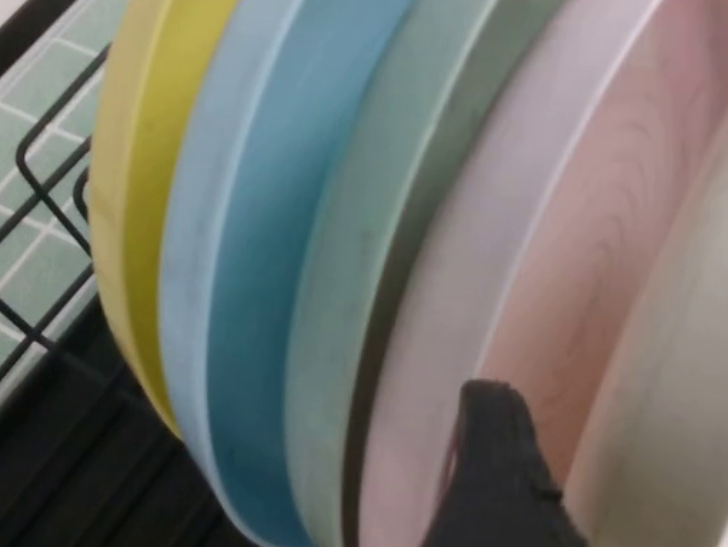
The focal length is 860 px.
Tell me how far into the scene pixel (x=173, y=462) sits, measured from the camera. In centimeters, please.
32.5 cm from the camera.

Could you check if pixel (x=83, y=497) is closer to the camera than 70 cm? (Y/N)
Y

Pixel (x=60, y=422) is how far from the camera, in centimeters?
It's 34.7 cm away.

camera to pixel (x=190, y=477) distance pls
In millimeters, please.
320 mm from the camera.

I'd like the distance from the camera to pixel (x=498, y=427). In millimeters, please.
102 mm, roughly.

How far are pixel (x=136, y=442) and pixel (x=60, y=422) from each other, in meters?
Straight line: 0.037 m.

